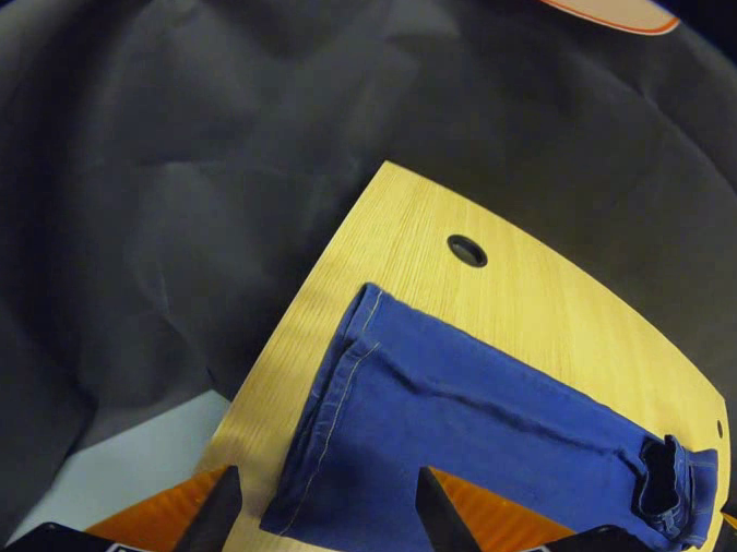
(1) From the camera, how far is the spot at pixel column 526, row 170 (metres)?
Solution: 0.472 m.
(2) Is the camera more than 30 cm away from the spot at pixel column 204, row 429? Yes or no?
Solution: Yes.
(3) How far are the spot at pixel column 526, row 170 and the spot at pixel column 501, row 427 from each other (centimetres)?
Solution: 41.3 cm.
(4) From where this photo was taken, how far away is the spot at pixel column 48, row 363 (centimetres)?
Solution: 37.9 cm.
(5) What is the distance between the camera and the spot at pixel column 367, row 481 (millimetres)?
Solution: 174 mm.
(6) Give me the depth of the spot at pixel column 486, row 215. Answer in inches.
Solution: 21.4 in.
